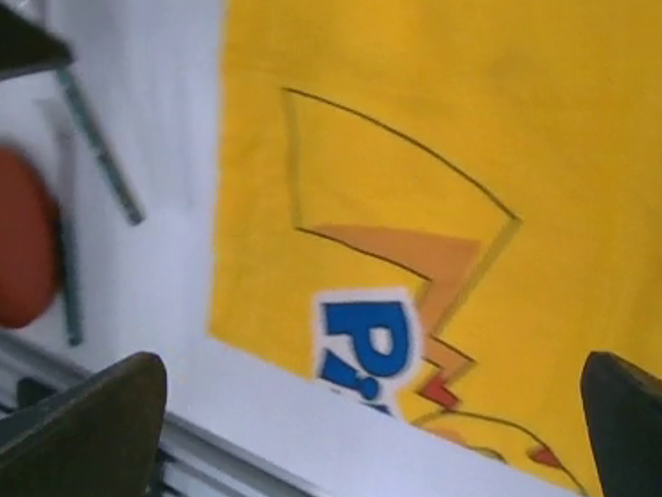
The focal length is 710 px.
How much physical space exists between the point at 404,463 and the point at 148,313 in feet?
0.82

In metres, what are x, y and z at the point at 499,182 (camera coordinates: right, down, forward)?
(0.092, -0.036, 0.378)

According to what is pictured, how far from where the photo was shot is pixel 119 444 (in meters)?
0.13

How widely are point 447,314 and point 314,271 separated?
9.9 cm

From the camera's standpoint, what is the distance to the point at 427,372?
0.43 metres

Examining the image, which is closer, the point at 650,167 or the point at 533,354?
the point at 650,167

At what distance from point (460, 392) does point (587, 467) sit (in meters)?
0.08

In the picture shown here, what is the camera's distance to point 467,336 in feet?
1.33

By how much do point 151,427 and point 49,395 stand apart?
23.15 inches

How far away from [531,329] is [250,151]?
22.2 cm

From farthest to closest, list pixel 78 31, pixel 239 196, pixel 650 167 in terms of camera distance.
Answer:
pixel 78 31, pixel 239 196, pixel 650 167

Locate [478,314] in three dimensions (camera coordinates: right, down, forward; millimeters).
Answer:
(85, 38, 400)

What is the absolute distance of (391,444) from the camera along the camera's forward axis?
45.5 cm

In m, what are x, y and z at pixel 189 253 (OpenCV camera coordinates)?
(-0.105, 0.004, 0.538)

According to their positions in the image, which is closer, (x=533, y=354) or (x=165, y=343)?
(x=533, y=354)

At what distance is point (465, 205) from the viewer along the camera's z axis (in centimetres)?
39.3

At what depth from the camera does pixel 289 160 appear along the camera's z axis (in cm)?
46.3

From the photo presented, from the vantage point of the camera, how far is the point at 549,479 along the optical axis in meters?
0.39

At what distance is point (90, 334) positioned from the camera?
633 millimetres

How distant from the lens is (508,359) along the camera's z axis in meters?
0.39

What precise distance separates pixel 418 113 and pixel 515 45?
67 millimetres

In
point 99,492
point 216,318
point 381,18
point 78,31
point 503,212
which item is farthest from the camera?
point 78,31

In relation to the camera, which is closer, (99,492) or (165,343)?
(99,492)
